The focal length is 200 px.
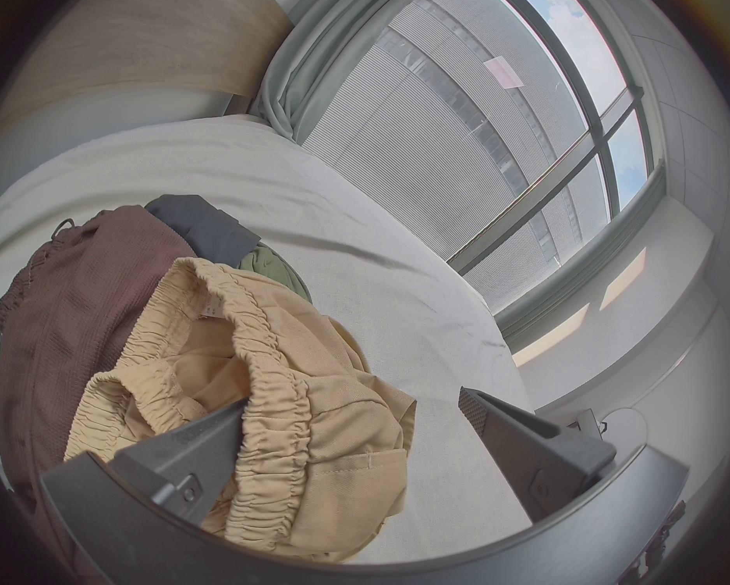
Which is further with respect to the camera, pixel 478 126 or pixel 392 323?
pixel 478 126

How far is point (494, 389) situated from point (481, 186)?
118.6 centimetres

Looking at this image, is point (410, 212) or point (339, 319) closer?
point (339, 319)

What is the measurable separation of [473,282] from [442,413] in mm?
1376

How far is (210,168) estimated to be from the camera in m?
0.302

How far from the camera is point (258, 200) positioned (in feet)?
1.149

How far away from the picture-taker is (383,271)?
0.521 meters

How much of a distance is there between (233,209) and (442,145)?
1.167 metres

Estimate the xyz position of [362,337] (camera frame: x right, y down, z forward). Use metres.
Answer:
(-0.004, 0.073, 0.323)

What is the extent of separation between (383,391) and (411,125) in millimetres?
1232

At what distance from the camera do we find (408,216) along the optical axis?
1.247m

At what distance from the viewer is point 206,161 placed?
0.307 m

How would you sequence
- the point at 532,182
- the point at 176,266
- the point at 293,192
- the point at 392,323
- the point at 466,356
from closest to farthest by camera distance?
the point at 176,266
the point at 392,323
the point at 293,192
the point at 466,356
the point at 532,182

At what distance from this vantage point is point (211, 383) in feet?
0.381

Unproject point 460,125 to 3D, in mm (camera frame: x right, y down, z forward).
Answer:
(538, -932, 869)

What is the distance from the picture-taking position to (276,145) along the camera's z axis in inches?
24.36

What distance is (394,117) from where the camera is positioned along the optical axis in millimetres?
854

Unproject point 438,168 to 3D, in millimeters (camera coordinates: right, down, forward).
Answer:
(433, -731, 1042)

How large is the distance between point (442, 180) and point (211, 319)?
132.2cm

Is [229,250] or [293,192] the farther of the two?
[293,192]

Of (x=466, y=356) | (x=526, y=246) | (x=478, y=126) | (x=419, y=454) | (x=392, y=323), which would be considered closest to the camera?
(x=419, y=454)

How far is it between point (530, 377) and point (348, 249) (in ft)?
6.964

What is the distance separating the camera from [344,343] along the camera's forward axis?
208 mm
